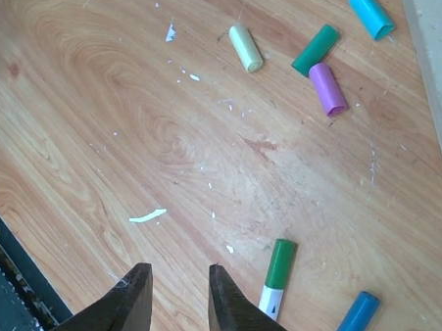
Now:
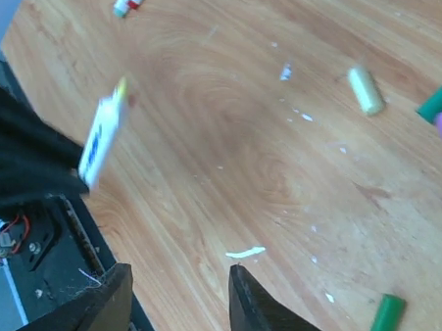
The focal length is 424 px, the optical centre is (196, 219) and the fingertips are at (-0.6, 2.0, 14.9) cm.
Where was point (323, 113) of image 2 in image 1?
[209, 72]
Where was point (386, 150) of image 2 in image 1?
[269, 104]
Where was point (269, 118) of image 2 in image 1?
[158, 81]
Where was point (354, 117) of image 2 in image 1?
[237, 74]
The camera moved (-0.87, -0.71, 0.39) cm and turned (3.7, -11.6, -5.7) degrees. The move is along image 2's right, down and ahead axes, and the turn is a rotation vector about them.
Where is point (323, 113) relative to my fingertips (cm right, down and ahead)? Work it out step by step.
Match in image 1: (209, 72)
Lens distortion: small
Corrected for the turn = (209, 72) rotated by (-3.7, 11.6, 5.7) degrees = (309, 104)
Disparity in x = 309 - 323 = -14 px
Pixels from centre = 309 - 196 = 113 px
Depth = (focal length * move right - pixels from centre * move ahead) / disparity = (424 * (-0.87) - 113 * 0.39) / (-14) = (-368.88 - 44.07) / (-14) = -412.95 / (-14) = 29.5 cm
Right of the camera = (x - centre x) * depth / focal length = (323 - 196) * 29.5 / 424 = 8.8 cm
Down from the camera = (y - centre y) * depth / focal length = (113 - 219) * 29.5 / 424 = -7.4 cm
Offset = (right, down, depth) - fingertips = (8.8, -7.4, 29.5) - (-0.6, 2.0, 14.9) = (9.4, -9.4, 14.6) cm
Would closing now pinch that exact spot? no
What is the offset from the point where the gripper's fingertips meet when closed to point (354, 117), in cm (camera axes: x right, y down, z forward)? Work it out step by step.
Match in image 1: (237, 74)
Lens distortion: small
Corrected for the turn = (237, 74) rotated by (-3.7, 11.6, 5.7) degrees = (338, 108)
Disparity in x = 338 - 354 = -16 px
Pixels from centre = 338 - 196 = 142 px
Depth = (focal length * move right - pixels from centre * move ahead) / disparity = (424 * (-0.87) - 142 * 0.39) / (-16) = (-368.88 - 55.38) / (-16) = -424.26 / (-16) = 26.5 cm
Right of the camera = (x - centre x) * depth / focal length = (354 - 196) * 26.5 / 424 = 9.9 cm
Down from the camera = (y - centre y) * depth / focal length = (117 - 219) * 26.5 / 424 = -6.4 cm
Offset = (right, down, depth) - fingertips = (9.9, -6.4, 26.5) - (-0.6, 2.0, 14.9) = (10.5, -8.4, 11.6) cm
Would closing now pinch that exact spot? no
